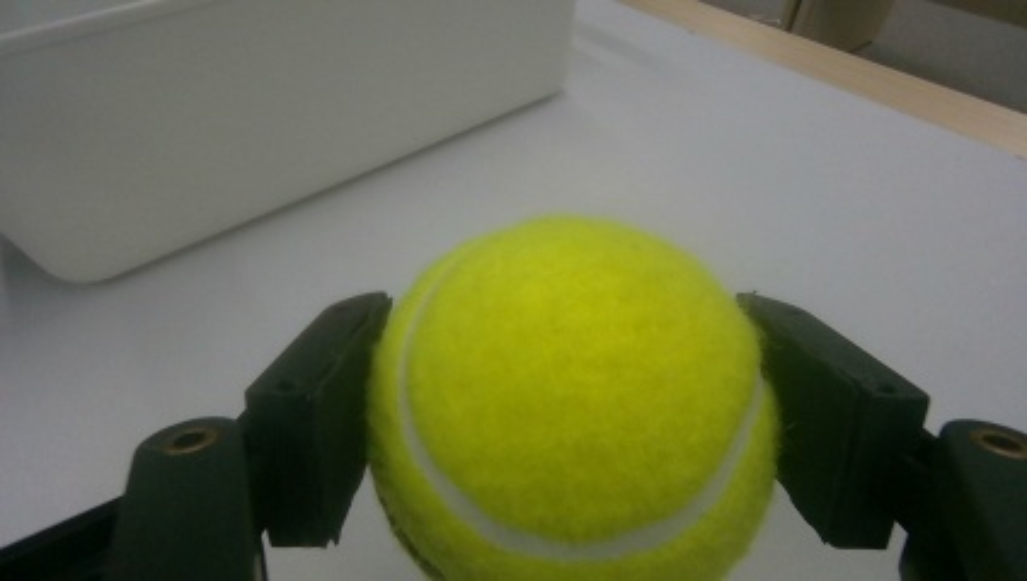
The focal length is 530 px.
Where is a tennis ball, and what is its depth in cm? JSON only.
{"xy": [572, 417], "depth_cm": 6.8}
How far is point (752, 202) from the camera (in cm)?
23.7
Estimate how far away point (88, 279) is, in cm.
20.5
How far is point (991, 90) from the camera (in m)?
1.571
